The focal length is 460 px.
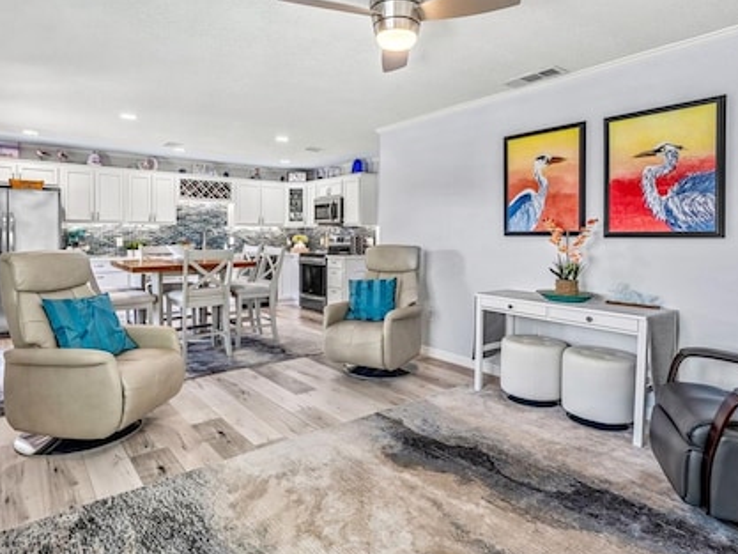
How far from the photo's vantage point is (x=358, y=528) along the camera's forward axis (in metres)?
1.99

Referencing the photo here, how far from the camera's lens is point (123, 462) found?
2.52 meters

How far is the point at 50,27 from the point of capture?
2570 mm

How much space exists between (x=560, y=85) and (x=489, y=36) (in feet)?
3.63

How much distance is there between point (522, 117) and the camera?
3.78 m

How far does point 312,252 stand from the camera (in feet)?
24.8

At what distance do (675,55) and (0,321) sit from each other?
6897 mm

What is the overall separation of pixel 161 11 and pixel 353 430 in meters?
2.64

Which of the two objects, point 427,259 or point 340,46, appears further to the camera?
point 427,259

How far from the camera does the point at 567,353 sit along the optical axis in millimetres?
3114

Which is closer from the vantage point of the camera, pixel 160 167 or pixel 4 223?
pixel 4 223

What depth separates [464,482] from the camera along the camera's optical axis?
92.7 inches

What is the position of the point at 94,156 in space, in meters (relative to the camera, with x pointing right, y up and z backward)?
(-3.88, 1.72, -6.35)

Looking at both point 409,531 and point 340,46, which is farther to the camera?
point 340,46

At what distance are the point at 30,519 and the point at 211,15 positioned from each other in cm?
257

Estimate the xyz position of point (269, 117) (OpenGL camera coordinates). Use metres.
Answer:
(-1.02, 1.65, -4.59)

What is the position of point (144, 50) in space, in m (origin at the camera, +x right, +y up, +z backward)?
(-1.47, 1.49, -2.89)

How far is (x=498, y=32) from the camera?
264 cm

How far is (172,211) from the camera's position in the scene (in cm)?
711

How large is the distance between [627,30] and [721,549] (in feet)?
8.68

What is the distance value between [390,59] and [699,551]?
259 cm

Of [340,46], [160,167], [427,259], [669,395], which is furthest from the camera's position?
[160,167]

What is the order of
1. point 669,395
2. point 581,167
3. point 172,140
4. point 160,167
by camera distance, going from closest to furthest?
point 669,395
point 581,167
point 172,140
point 160,167
